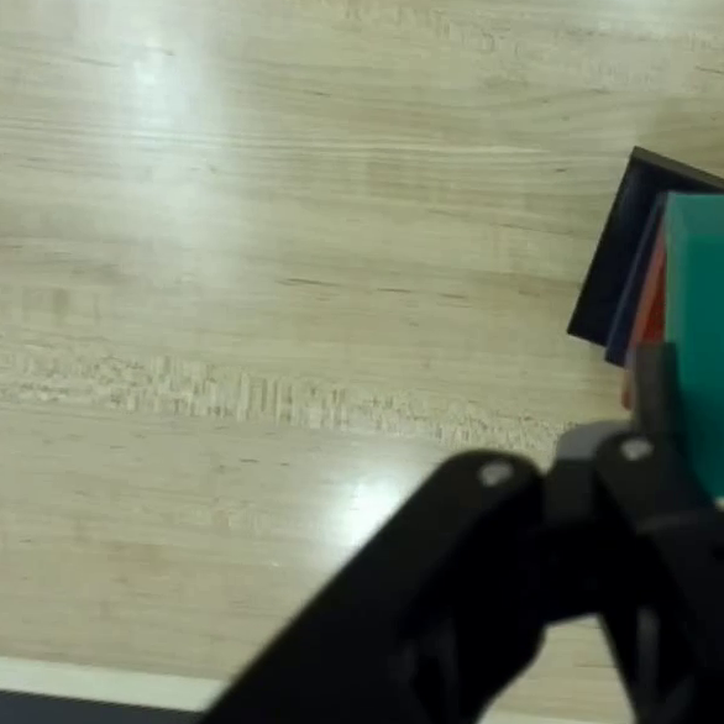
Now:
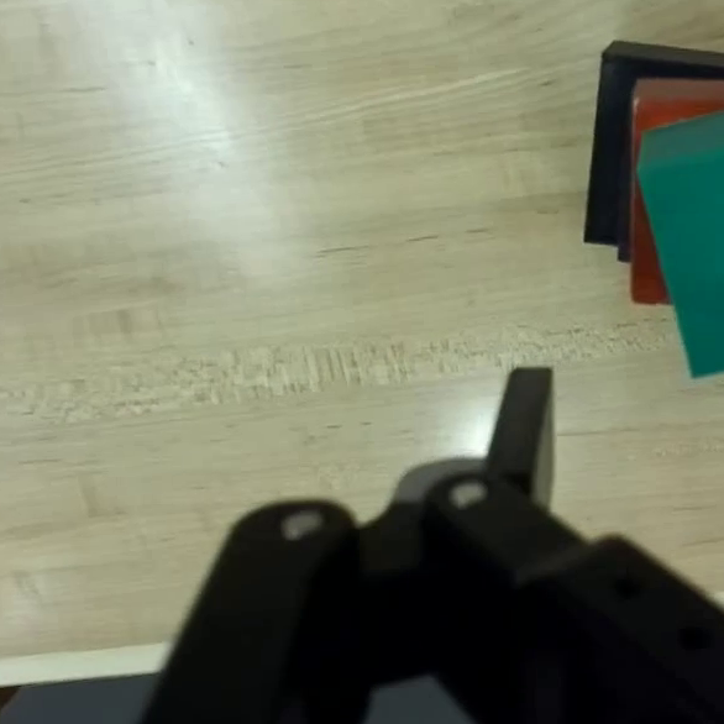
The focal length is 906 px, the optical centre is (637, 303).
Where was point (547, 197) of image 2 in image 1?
[532, 279]
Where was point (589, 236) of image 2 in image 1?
[573, 327]
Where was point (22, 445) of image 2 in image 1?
out of view
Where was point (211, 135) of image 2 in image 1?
[211, 137]
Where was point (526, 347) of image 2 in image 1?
[472, 424]
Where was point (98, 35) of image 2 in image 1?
[125, 13]
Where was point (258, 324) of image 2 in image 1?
[201, 336]
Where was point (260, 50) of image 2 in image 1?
[285, 68]
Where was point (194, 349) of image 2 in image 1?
[125, 346]
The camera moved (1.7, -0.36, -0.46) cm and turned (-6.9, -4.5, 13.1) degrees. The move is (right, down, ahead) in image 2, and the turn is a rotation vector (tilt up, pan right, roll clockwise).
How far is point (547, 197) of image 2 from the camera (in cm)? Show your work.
In image 1: (532, 279)
Lens distortion: small
Corrected for the turn = (532, 279) rotated by (6.9, 4.5, -13.1) degrees = (587, 187)
Disparity in x = 587 - 547 = 40 px
Pixels from centre = 587 - 637 = -50 px
Depth = (focal length * move right - pixels from centre * move ahead) / disparity = (906 * 1.7 - (-50) * (-0.46)) / 40 = (1540.2 - 23) / 40 = 1517.2 / 40 = 37.9 cm
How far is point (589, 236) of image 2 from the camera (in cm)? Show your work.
In image 1: (573, 327)
Lens distortion: small
Corrected for the turn = (573, 327) rotated by (6.9, 4.5, -13.1) degrees = (638, 224)
Disparity in x = 638 - 589 = 49 px
Pixels from centre = 638 - 637 = 1 px
Depth = (focal length * move right - pixels from centre * move ahead) / disparity = (906 * 1.7 - 1 * (-0.46)) / 49 = (1540.2 - (-0.46)) / 49 = 1540.66 / 49 = 31.4 cm
